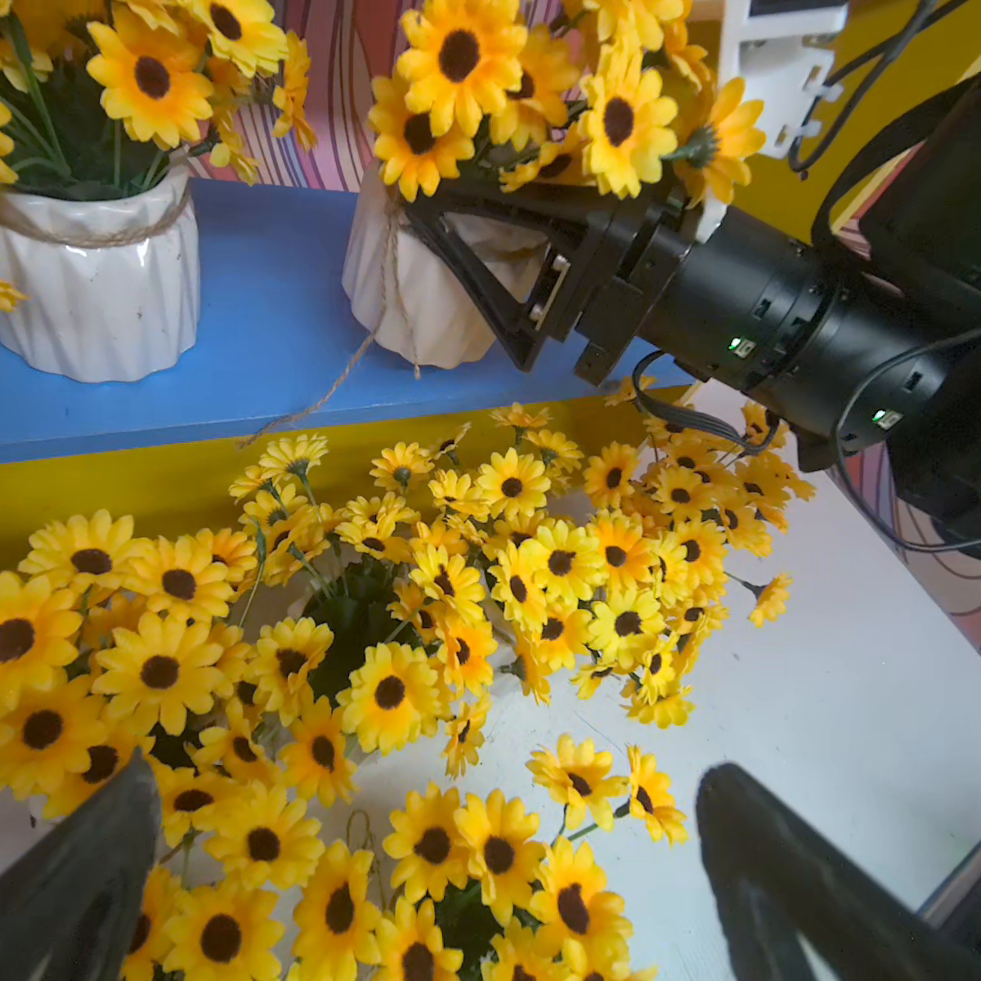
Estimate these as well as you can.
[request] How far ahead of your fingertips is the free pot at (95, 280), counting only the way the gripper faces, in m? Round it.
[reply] Approx. 0.16 meters.
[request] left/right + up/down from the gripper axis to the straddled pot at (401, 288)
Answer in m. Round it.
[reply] Go 0.01 meters to the left and 0.05 meters up.
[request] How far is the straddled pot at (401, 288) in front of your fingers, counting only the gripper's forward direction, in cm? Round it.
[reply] Around 19 centimeters forward.
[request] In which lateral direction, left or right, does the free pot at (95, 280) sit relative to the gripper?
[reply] Confirmed: left.
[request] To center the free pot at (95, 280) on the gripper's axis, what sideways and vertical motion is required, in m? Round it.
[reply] In gripper coordinates, pointing the fingers straight at the free pot at (95, 280) calls for a shift of 0.13 meters to the left and 0.06 meters up.
